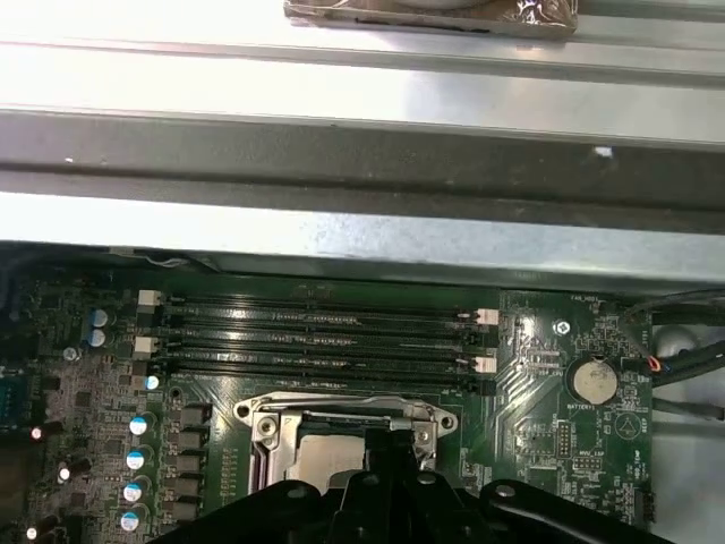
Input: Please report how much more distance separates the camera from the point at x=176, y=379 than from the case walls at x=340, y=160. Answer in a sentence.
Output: The range offset of the point at x=176, y=379 beyond the case walls at x=340, y=160 is 142 mm.
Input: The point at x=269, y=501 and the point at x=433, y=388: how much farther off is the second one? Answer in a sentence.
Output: The range offset of the point at x=433, y=388 beyond the point at x=269, y=501 is 102 mm.
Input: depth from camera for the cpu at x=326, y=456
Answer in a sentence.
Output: From the look of it, the cpu at x=326, y=456 is 198 mm from the camera.
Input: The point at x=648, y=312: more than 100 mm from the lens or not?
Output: Yes.
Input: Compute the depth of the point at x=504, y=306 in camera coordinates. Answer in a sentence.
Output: The point at x=504, y=306 appears at a camera distance of 211 mm.
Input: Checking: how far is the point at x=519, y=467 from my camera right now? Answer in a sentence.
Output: From the look of it, the point at x=519, y=467 is 206 mm from the camera.
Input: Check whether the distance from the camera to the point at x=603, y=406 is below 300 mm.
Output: Yes.
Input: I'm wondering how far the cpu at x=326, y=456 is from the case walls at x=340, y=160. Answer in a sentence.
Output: The case walls at x=340, y=160 and the cpu at x=326, y=456 are 164 mm apart.
